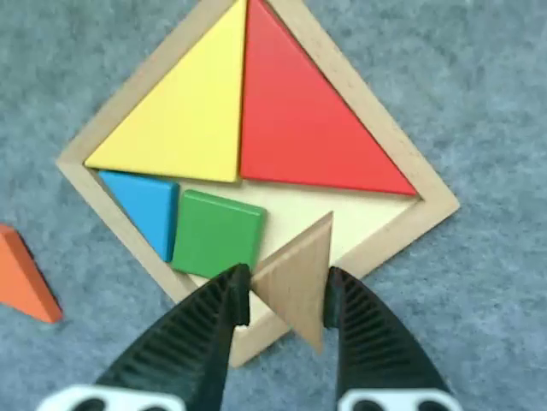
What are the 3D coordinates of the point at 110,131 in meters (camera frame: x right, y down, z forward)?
(-0.071, -0.031, 0.161)

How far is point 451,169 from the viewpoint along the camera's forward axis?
15.0 centimetres

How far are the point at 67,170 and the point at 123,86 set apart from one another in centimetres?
4.6

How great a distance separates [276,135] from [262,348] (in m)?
0.093

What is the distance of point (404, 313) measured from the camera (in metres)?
0.165

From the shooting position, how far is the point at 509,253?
15.2cm

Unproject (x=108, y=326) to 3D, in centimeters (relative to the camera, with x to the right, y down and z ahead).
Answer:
(-8.7, 6.0, 19.3)

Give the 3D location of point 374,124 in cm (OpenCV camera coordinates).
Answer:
(3.4, -3.0, 14.3)

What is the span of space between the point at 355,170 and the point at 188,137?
67 millimetres

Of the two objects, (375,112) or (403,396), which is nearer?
(403,396)

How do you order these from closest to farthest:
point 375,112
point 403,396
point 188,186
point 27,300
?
point 403,396
point 375,112
point 188,186
point 27,300

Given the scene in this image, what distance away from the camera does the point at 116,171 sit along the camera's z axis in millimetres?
168

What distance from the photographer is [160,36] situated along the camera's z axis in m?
0.160

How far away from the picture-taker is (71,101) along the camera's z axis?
17.2cm

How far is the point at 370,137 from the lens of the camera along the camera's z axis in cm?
14.3

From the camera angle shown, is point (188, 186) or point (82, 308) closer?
point (188, 186)

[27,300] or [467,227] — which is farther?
[27,300]

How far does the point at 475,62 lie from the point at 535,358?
121 mm

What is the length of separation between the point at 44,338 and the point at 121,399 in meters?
0.163

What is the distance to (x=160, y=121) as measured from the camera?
0.155 metres

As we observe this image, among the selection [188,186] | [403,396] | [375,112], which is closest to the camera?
[403,396]

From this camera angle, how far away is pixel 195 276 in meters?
0.175

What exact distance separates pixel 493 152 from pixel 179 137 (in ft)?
0.399
